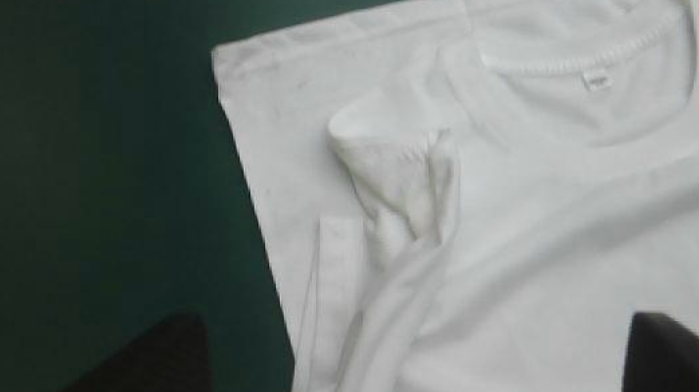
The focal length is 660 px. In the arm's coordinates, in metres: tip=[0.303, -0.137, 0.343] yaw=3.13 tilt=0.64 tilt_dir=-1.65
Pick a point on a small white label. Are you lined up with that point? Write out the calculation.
Small white label: at (596, 78)
Spot straight below the gripper: (401, 367)
Offset right in the picture ≈ 0.129 m
Offset up in the picture ≈ 0.177 m
Picture right, in the arm's axes = (cos(yaw), sin(yaw)) = (cos(3.13), sin(3.13)) = (-1.000, 0.012)
Picture up, in the arm's axes = (-sin(yaw), cos(yaw)) = (-0.012, -1.000)
Move = offset right · picture right + offset up · picture up = 0.129 · (-1.000, 0.012) + 0.177 · (-0.012, -1.000) = (-0.131, -0.175) m
Target = tip + move = (0.303, -0.137) + (-0.131, -0.175) = (0.172, -0.312) m
Distance to move = √((-0.131)² + (-0.175)²) = 0.219 m
Lined up (within 0.02 m)? 0.219 ≥ 0.02, so no
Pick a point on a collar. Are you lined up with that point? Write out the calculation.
Collar: at (597, 161)
Spot straight below the gripper: (401, 367)
Offset right in the picture ≈ 0.124 m
Offset up in the picture ≈ 0.120 m
Picture right, in the arm's axes = (cos(yaw), sin(yaw)) = (cos(3.13), sin(3.13)) = (-1.000, 0.012)
Picture up, in the arm's axes = (-sin(yaw), cos(yaw)) = (-0.012, -1.000)
Move = offset right · picture right + offset up · picture up = 0.124 · (-1.000, 0.012) + 0.120 · (-0.012, -1.000) = (-0.125, -0.119) m
Target = tip + move = (0.303, -0.137) + (-0.125, -0.119) = (0.178, -0.256) m
Distance to move = √((-0.125)² + (-0.119)²) = 0.173 m
Lined up (within 0.02 m)? 0.173 ≥ 0.02, so no
